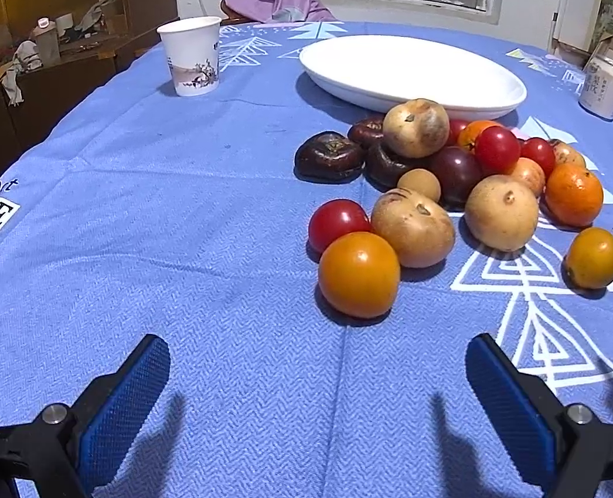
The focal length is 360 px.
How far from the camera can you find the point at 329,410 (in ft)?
0.437

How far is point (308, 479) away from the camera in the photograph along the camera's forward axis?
0.371 feet

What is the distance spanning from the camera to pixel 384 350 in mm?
153

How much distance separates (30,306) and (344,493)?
0.192 meters

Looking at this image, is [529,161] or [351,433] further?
[529,161]

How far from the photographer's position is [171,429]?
0.126 meters

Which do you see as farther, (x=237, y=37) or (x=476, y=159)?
(x=237, y=37)

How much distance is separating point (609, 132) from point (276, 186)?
1.505ft

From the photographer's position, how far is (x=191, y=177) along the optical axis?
0.250 m

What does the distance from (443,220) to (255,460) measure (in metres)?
0.143

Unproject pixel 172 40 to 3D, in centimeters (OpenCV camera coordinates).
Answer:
(-14.4, -21.9, 31.6)

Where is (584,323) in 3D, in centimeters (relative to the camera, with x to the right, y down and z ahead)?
(15.4, 4.3, 15.4)

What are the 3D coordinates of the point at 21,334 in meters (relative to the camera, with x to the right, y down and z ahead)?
(-0.160, 0.049, 0.151)

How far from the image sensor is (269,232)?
0.209 m

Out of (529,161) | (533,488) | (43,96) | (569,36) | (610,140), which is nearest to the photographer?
(533,488)

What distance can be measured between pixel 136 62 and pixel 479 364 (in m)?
0.612

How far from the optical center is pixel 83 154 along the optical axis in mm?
274

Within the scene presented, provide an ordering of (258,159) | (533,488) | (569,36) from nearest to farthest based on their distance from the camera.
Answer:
(533,488), (258,159), (569,36)

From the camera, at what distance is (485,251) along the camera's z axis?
0.196m

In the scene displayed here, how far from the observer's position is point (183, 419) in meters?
0.129

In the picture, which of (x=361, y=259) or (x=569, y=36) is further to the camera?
(x=569, y=36)

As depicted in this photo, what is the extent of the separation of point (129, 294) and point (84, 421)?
12.0 centimetres
